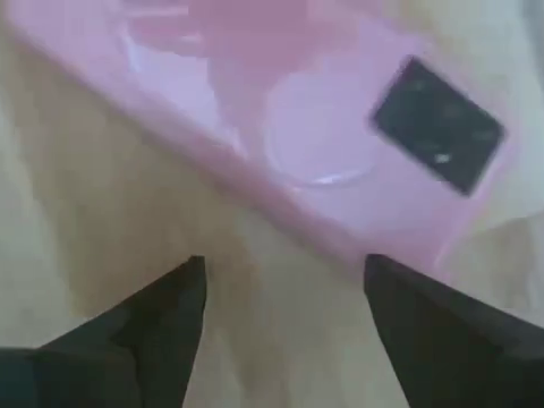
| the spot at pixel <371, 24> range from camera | 121 mm |
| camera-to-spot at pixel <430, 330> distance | 77 mm |
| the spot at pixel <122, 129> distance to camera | 110 mm |
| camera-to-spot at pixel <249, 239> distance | 116 mm |
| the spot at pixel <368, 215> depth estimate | 120 mm |
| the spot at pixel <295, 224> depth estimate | 118 mm |
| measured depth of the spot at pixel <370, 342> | 122 mm |
